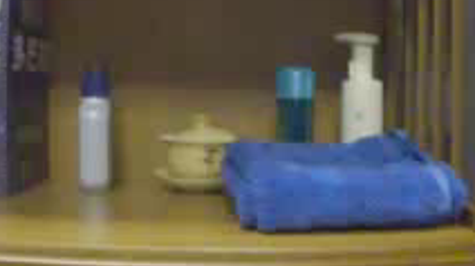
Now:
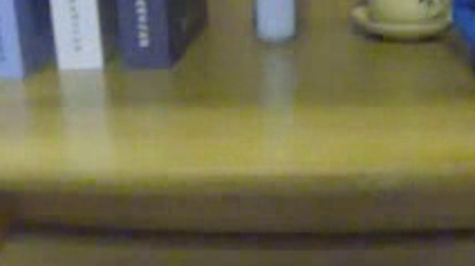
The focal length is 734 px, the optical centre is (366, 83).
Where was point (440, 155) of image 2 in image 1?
[165, 249]
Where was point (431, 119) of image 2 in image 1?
[173, 231]
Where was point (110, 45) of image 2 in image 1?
out of view
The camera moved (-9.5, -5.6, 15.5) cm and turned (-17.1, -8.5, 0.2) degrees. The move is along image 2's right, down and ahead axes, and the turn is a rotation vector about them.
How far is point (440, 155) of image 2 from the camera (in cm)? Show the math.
Match in image 1: (165, 249)
Lens distortion: too large to triangulate
Depth by eye ~ 34.0 cm
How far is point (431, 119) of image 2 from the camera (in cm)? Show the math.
Match in image 1: (173, 231)
Lens distortion: too large to triangulate
Depth by eye ~ 38.6 cm
